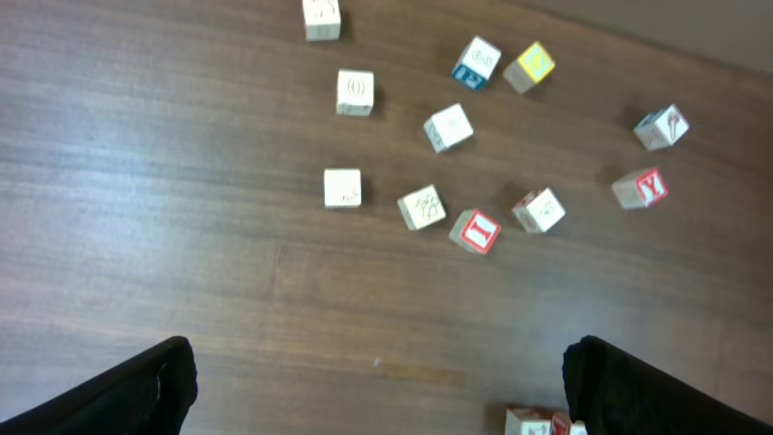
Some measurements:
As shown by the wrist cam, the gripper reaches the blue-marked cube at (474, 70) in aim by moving up.
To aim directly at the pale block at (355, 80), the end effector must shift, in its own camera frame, up.
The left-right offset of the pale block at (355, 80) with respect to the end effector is 0.028 metres left.
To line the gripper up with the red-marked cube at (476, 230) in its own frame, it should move 0.079 metres right and 0.092 metres down.
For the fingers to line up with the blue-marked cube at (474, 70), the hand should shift 0.080 metres right.
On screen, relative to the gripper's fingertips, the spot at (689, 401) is lower.
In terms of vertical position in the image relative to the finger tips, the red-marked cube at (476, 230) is further up.
